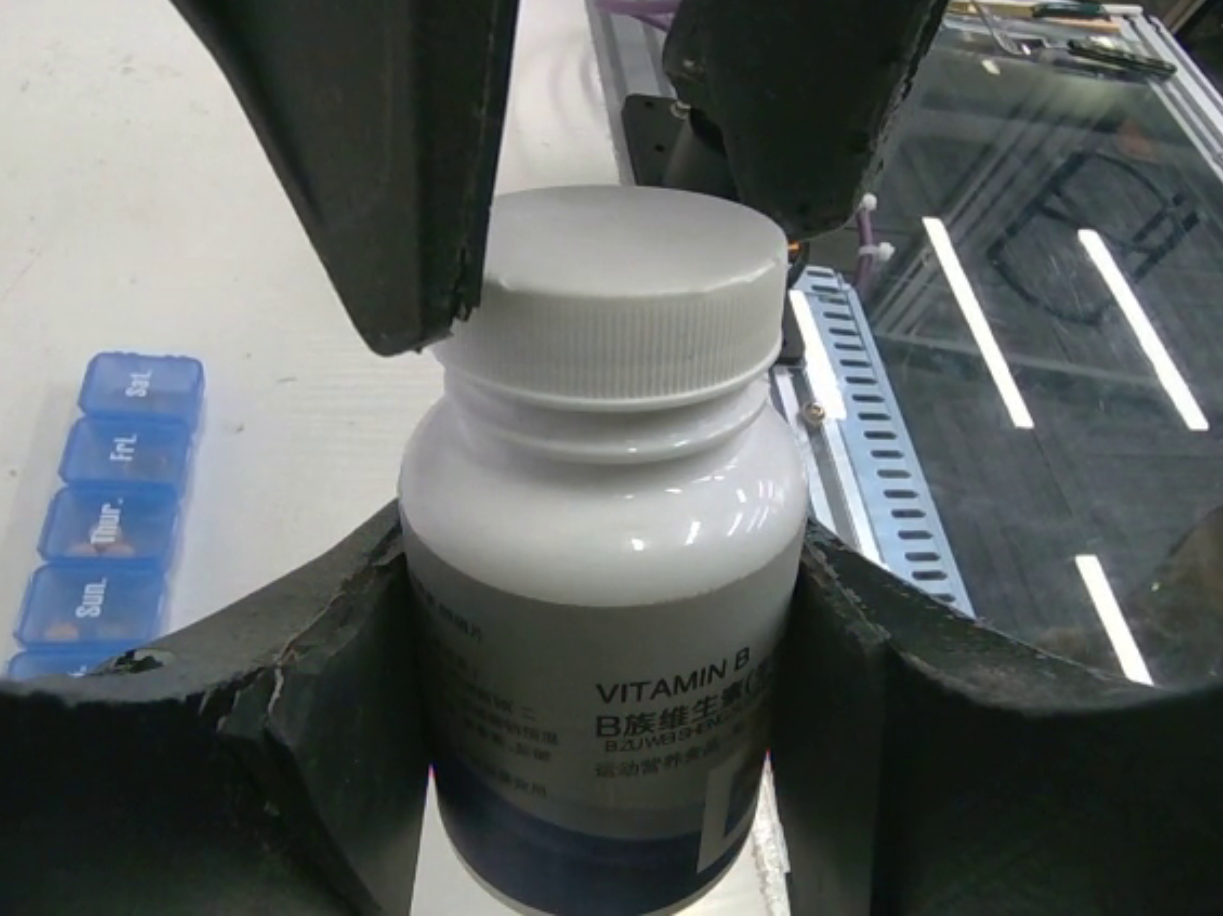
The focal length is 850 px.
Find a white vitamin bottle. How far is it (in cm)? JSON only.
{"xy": [602, 527], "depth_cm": 8.6}
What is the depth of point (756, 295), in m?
0.083
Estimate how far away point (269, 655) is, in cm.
7.6
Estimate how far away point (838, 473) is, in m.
0.402
